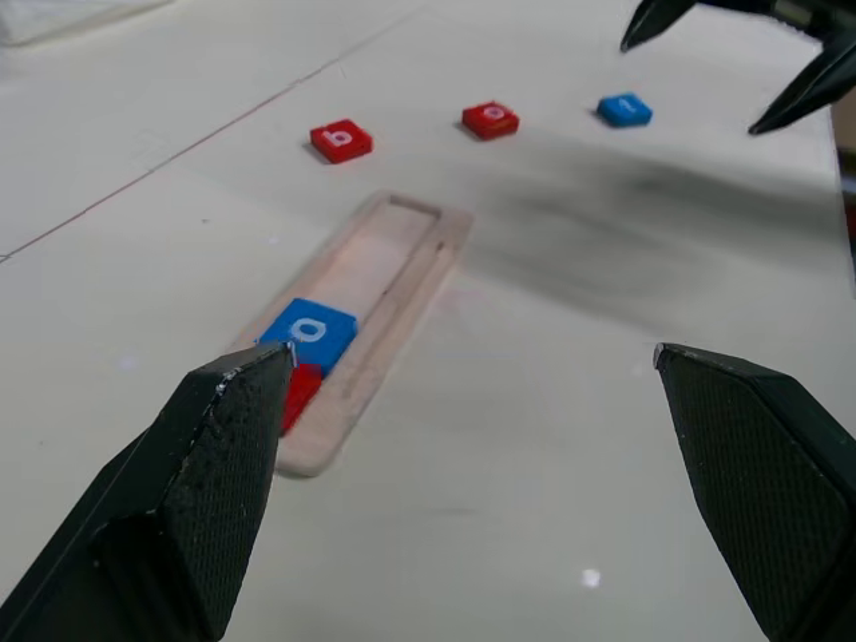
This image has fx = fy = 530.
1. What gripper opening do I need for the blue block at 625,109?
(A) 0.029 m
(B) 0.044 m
B
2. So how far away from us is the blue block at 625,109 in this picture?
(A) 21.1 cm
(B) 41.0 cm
B
